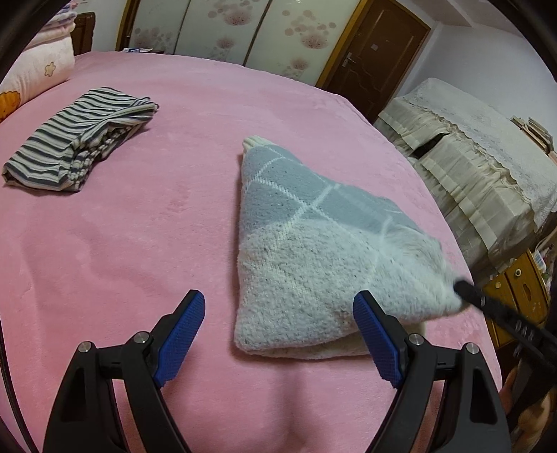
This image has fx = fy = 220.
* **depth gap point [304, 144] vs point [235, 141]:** 87 mm
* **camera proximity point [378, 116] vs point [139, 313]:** point [139, 313]
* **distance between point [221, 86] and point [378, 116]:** 1618 mm
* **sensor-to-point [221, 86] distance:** 619 mm
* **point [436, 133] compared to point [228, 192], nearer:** point [228, 192]
